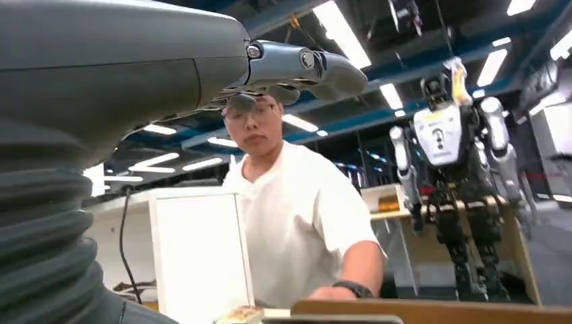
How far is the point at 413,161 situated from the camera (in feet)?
5.674

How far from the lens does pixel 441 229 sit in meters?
1.656
